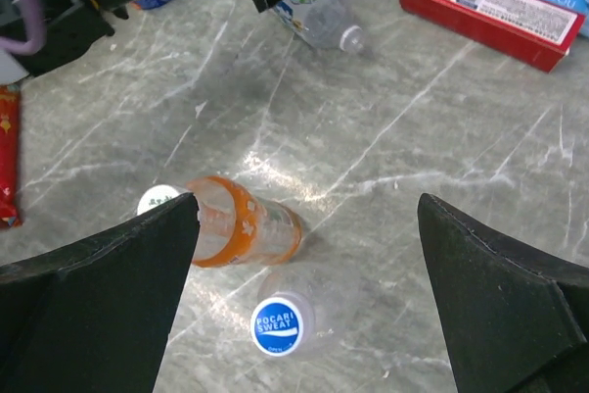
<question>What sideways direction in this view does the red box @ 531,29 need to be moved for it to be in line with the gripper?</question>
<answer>left</answer>
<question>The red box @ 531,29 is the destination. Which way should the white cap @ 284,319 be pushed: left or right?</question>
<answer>right</answer>
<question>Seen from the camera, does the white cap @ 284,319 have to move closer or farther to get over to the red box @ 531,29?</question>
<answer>farther</answer>
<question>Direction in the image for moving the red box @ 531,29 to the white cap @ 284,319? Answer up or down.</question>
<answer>down</answer>
